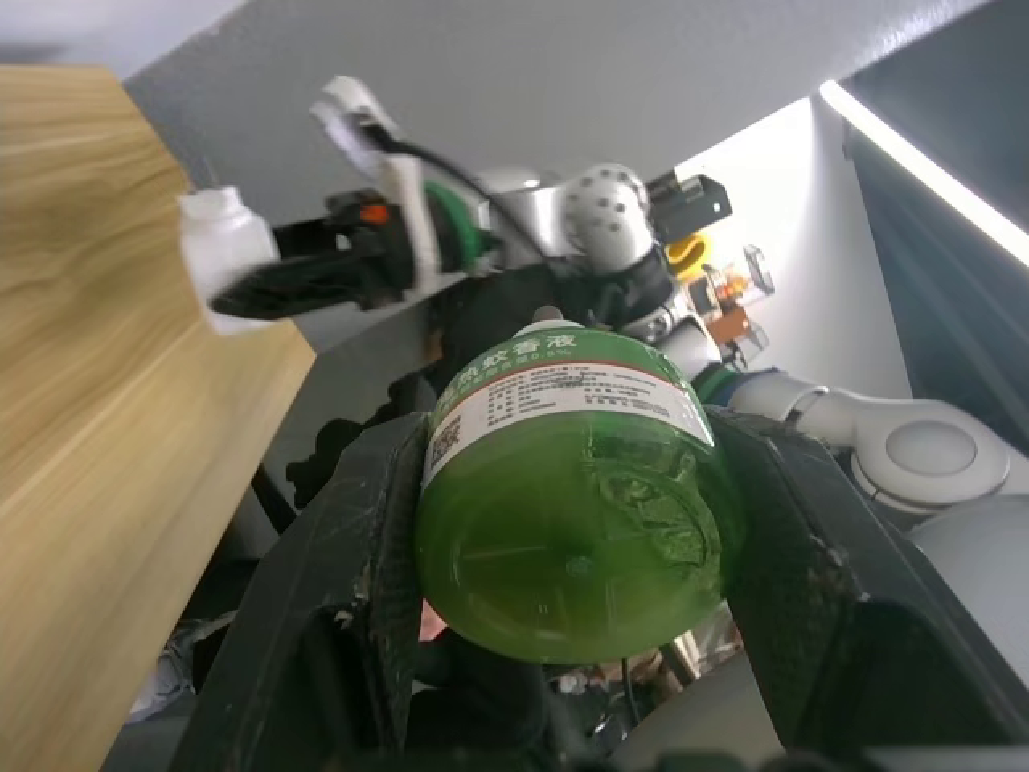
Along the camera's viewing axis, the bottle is 71 mm out.
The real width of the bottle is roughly 39 mm.
